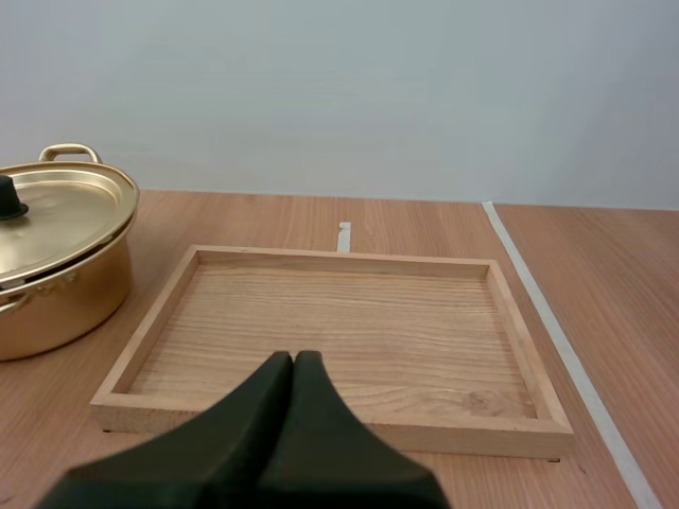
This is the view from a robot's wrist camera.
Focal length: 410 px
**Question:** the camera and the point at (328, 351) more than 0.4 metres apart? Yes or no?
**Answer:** No.

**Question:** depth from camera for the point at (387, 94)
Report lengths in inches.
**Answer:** 16.3 inches from the camera.

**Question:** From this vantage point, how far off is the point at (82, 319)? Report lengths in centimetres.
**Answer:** 28.3 centimetres, roughly.

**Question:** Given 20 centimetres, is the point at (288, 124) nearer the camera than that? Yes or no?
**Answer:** No.

